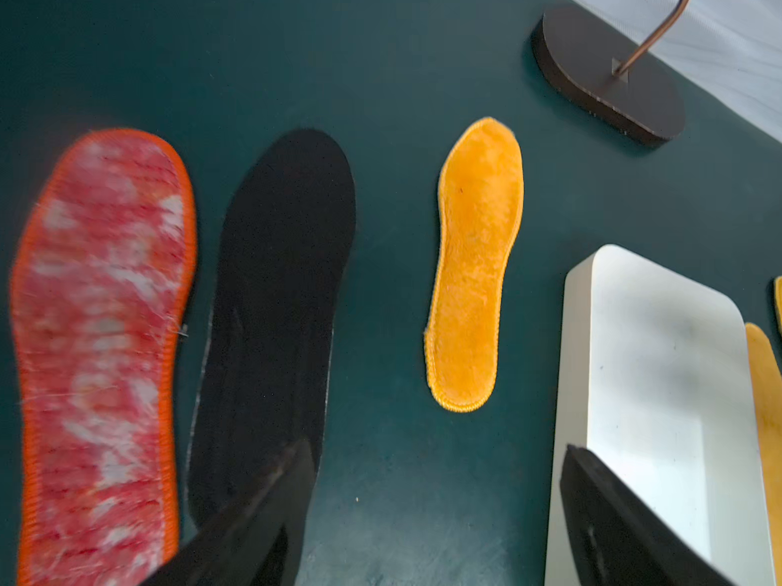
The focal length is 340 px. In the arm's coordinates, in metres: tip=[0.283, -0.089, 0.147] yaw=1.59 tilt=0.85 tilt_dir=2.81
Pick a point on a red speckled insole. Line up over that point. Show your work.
Red speckled insole: pixel (100, 350)
Where the gripper would land: (364, 429)
Error right in the picture ≈ -0.138 m
Error up in the picture ≈ 0.039 m
Picture right, in the arm's axes = (cos(yaw), sin(yaw)) = (cos(1.59), sin(1.59)) = (-0.019, 1.000)
Picture up, in the arm's axes = (-sin(yaw), cos(yaw)) = (-1.000, -0.019)
Move = error right × picture right + error up × picture up = -0.138 × (-0.019, 1.000) + 0.039 × (-1.000, -0.019) = (-0.036, -0.139) m
Goal = tip + move = (0.283, -0.089) + (-0.036, -0.139) = (0.247, -0.228) m
Length of the move = √((-0.036)² + (-0.139)²) = 0.144 m
Lined up before moving (within 0.02 m)? 0.144 ≥ 0.02, so no
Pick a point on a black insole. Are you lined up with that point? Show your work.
Black insole: pixel (276, 298)
Where the gripper would land: (364, 429)
Error right in the picture ≈ -0.060 m
Error up in the picture ≈ 0.072 m
Picture right, in the arm's axes = (cos(yaw), sin(yaw)) = (cos(1.59), sin(1.59)) = (-0.019, 1.000)
Picture up, in the arm's axes = (-sin(yaw), cos(yaw)) = (-1.000, -0.019)
Move = error right × picture right + error up × picture up = -0.060 × (-0.019, 1.000) + 0.072 × (-1.000, -0.019) = (-0.071, -0.061) m
Goal = tip + move = (0.283, -0.089) + (-0.071, -0.061) = (0.212, -0.150) m
Length of the move = √((-0.071)² + (-0.061)²) = 0.094 m
Lined up (within 0.02 m)? 0.094 ≥ 0.02, so no
